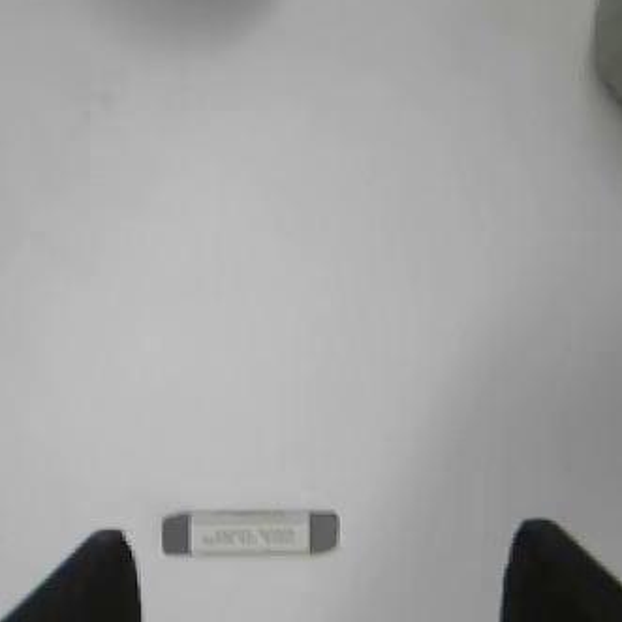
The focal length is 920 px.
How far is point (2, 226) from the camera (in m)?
0.342
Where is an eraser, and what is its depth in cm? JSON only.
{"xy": [203, 534], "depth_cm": 34.1}
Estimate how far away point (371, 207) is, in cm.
34.1
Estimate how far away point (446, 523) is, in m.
0.350
